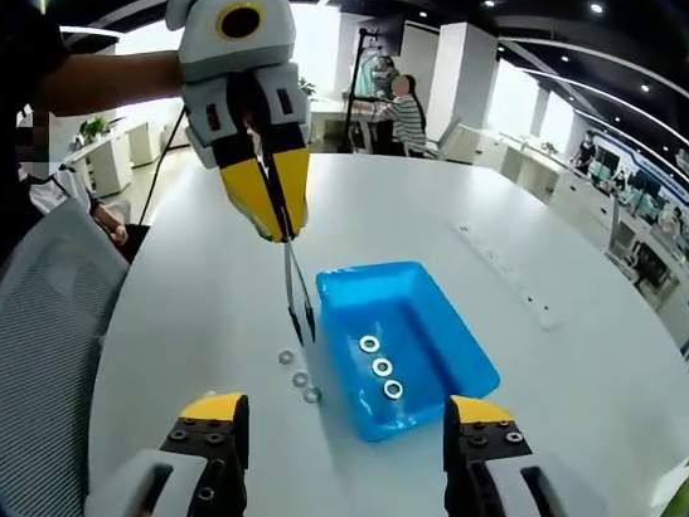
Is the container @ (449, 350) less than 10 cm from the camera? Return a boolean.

false

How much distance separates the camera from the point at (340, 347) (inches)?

8.4 in

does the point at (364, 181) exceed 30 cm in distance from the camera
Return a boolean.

true

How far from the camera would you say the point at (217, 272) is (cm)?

32.7 cm

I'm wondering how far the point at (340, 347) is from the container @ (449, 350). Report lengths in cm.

11.1 cm

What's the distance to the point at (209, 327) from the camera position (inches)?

10.1 in

